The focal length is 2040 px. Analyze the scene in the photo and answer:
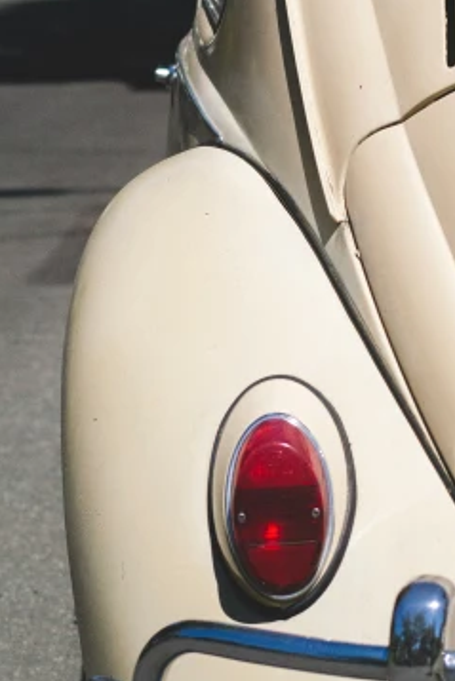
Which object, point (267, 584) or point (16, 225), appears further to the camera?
point (16, 225)

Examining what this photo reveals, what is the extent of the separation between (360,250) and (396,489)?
40 centimetres

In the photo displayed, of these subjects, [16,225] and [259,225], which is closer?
[259,225]

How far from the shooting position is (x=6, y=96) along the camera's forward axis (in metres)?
14.2

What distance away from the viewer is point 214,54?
3.94 meters

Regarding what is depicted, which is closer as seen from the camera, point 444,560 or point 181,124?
point 444,560

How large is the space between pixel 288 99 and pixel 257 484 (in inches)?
31.9

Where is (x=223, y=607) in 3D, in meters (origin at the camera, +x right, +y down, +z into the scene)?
(-0.01, 0.38, 2.87)

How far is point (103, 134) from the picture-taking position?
12327 mm

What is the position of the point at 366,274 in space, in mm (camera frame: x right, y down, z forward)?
(206, -97, 3028)

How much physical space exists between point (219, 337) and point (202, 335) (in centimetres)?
3

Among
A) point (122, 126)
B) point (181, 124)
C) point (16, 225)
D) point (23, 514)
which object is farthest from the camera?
point (122, 126)

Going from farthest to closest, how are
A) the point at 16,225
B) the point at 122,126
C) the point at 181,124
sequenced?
the point at 122,126 > the point at 16,225 > the point at 181,124

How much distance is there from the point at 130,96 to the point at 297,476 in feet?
37.7

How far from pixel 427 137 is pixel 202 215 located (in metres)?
0.41

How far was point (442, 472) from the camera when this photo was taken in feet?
9.42

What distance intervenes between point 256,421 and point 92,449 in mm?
313

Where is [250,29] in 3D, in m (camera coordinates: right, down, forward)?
(0.04, -0.55, 3.60)

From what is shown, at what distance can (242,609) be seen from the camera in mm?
2856

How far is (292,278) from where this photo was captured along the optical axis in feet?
10.2

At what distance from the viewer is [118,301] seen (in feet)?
10.5

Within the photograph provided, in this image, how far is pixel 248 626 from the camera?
9.26 ft

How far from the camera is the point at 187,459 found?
116 inches
